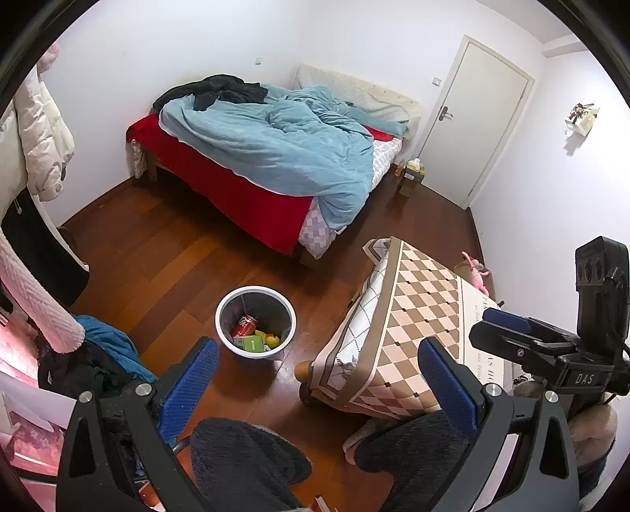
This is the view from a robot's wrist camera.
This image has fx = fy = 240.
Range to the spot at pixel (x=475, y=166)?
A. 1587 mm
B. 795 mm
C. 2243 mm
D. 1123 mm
C
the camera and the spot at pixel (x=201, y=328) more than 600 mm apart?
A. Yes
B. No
A
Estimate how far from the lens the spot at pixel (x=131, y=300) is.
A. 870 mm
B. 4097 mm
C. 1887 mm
A
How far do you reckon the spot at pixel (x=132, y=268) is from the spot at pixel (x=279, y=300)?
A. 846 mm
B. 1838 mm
A
